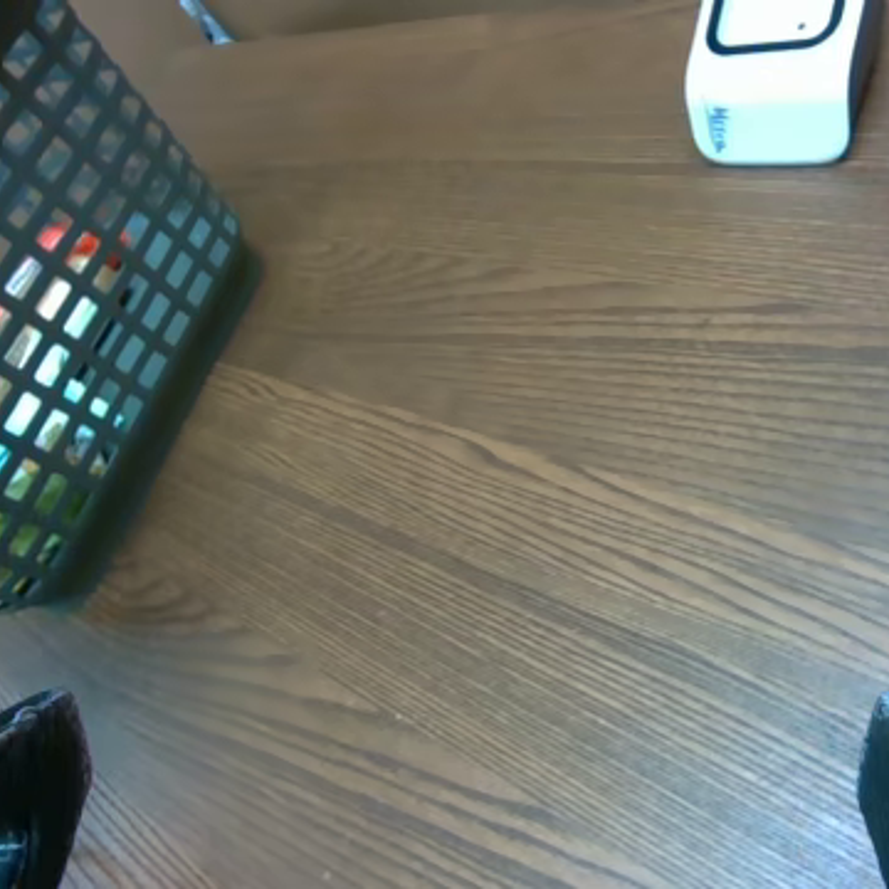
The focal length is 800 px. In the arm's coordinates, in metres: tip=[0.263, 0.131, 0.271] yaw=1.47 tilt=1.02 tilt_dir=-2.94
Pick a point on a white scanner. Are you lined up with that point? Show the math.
White scanner: at (781, 50)
Going straight down, the gripper lands at: (779, 854)
Gap right in the image ≈ 0.077 m
Gap up in the image ≈ 0.378 m
Image right, in the arm's axes = (cos(yaw), sin(yaw)) = (cos(1.47), sin(1.47)) = (0.101, 0.995)
Image up, in the arm's axes = (-sin(yaw), cos(yaw)) = (-0.995, 0.101)
Move = gap right × image right + gap up × image up = 0.077 × (0.101, 0.995) + 0.378 × (-0.995, 0.101) = (-0.368, 0.115) m
New position = tip + move = (0.263, 0.131) + (-0.368, 0.115) = (-0.105, 0.246) m
Length of the move = √((-0.368)² + 0.115²) = 0.386 m
Lined up (within 0.02 m)? 0.386 ≥ 0.02, so no
